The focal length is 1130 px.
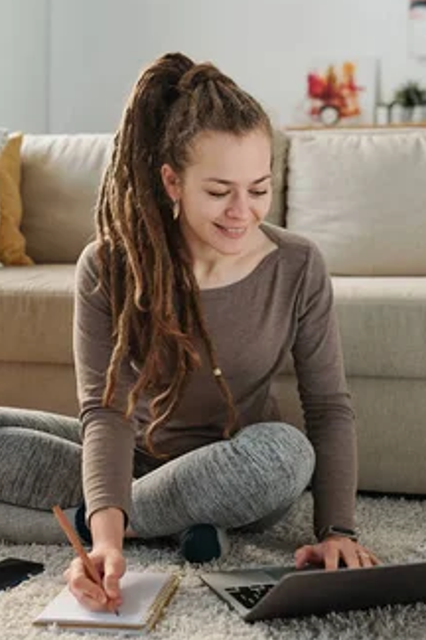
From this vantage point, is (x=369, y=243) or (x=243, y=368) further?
(x=369, y=243)

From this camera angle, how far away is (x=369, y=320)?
6.96ft

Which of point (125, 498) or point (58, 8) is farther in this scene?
point (58, 8)

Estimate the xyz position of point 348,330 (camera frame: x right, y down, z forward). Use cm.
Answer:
(25, 2, 212)

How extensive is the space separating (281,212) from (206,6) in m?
3.01

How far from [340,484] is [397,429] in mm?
581

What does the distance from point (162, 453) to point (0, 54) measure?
3503 mm

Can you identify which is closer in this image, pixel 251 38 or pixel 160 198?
pixel 160 198

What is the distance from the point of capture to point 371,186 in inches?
110

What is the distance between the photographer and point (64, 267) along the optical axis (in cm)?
282

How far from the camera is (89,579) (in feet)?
4.53

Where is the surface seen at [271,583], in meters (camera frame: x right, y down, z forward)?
(0.08, 0.35, 1.51)

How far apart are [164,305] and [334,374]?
0.28m

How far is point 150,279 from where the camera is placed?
1570mm

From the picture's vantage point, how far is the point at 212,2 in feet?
18.4

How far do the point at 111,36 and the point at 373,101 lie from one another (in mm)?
1417

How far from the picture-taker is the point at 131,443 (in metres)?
1.55

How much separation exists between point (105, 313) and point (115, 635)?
458 mm

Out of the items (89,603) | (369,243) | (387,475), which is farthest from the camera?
(369,243)

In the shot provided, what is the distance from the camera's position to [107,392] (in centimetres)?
154

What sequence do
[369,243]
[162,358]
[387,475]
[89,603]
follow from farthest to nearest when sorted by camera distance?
[369,243] > [387,475] > [162,358] > [89,603]

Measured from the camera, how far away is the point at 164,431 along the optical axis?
174 centimetres

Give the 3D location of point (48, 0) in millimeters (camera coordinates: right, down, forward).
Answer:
(-781, -1512, 5316)
